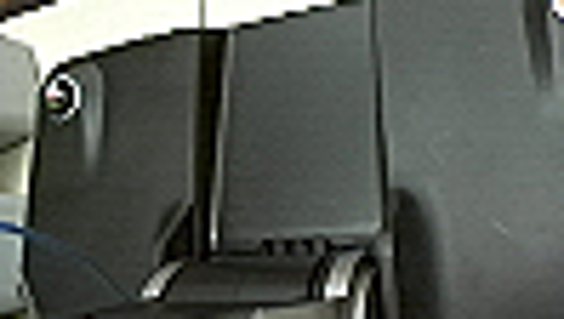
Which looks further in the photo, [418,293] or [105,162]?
[105,162]

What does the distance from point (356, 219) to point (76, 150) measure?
1.056ft

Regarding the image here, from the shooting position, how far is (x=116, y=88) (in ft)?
1.90

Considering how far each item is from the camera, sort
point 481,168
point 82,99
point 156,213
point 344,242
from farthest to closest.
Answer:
point 82,99, point 156,213, point 344,242, point 481,168

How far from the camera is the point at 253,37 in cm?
54.8

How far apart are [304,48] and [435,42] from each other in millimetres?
145

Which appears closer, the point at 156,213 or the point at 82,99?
the point at 156,213

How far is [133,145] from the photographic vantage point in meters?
0.55

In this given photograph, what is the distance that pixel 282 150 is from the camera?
505mm

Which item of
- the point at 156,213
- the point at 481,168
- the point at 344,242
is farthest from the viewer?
the point at 156,213

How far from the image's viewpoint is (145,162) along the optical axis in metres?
0.54

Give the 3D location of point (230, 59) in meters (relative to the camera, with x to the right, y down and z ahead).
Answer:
(-0.054, -0.107, 0.554)

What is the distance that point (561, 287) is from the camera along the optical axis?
36.7 cm

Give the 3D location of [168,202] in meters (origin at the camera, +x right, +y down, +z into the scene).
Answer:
(-0.109, 0.041, 0.523)

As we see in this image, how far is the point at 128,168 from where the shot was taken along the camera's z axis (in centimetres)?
55.4

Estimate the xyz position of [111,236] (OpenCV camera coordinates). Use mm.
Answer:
(-170, 76, 551)

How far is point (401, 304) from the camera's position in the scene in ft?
1.28

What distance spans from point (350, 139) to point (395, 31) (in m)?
0.11

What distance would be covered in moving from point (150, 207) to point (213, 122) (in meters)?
0.10

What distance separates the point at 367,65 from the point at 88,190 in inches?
12.66

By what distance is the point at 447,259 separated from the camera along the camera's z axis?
1.288 ft

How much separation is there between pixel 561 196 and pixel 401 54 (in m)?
0.17

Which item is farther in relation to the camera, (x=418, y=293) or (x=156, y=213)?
(x=156, y=213)
